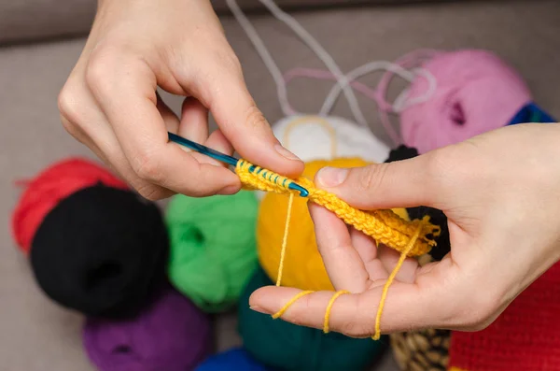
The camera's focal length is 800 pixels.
A gripper closing on the black yarn ball at <101, 252> needs an opening of about 3.6 in.
The real-world width of the green yarn ball at <212, 247> is close to 3.1 in.
The true width of the yellow yarn ball at <298, 235> is 3.6 in.
Judging from the image, the skein of yarn at <466, 100> is about 3.5 in long.
